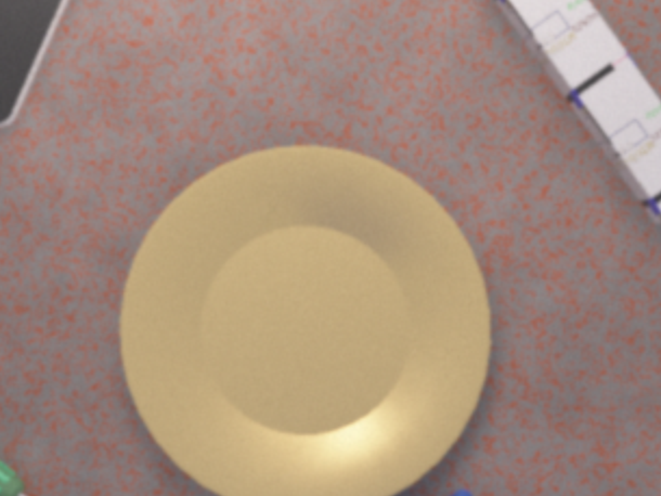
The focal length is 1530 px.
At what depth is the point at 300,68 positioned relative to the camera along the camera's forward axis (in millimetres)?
924

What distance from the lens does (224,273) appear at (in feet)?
3.028

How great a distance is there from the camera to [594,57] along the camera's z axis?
86.7 centimetres

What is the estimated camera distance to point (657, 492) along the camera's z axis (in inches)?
35.81

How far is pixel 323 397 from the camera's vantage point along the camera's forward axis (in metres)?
0.919

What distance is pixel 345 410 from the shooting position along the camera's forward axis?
3.011ft

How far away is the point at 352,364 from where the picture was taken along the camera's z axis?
0.918 m
